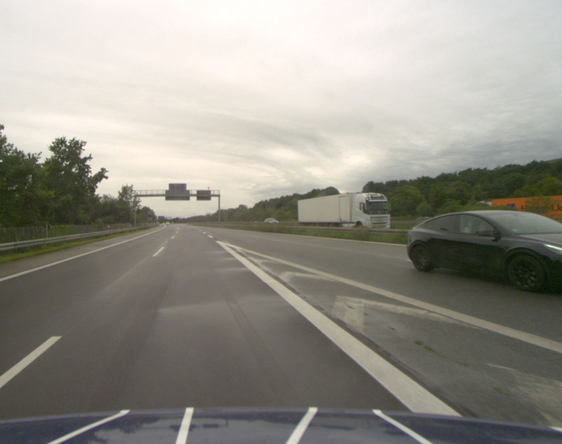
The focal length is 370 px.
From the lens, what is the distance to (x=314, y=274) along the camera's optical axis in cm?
1072

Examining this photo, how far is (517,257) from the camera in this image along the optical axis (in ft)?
32.3

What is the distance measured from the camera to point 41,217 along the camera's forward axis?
30.5 m

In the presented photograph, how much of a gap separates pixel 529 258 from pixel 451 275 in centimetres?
152

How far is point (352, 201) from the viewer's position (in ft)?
130

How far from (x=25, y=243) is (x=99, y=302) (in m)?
13.6

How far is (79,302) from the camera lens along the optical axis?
714 centimetres

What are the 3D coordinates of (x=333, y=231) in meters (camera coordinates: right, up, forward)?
(3.52, -0.71, 29.56)

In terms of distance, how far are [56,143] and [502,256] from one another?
42.3m

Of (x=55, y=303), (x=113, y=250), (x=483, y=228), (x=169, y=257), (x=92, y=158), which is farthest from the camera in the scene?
(x=92, y=158)

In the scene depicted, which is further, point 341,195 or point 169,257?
point 341,195

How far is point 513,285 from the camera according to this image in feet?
31.1

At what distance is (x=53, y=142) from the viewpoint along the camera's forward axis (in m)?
37.1

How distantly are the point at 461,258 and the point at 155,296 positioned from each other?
23.9ft

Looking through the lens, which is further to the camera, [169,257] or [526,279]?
[169,257]

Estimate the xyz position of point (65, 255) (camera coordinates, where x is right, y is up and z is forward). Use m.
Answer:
(-11.72, -1.82, 17.74)

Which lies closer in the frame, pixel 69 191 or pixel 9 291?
pixel 9 291

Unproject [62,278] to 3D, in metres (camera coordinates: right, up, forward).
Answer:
(-6.89, -1.79, 10.23)

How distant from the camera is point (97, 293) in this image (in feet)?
26.6

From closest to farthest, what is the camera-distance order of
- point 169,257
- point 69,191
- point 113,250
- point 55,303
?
point 55,303 < point 169,257 < point 113,250 < point 69,191

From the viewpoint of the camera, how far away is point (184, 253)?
18.1m

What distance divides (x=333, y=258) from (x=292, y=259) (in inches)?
58.7

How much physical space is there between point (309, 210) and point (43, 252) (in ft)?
115
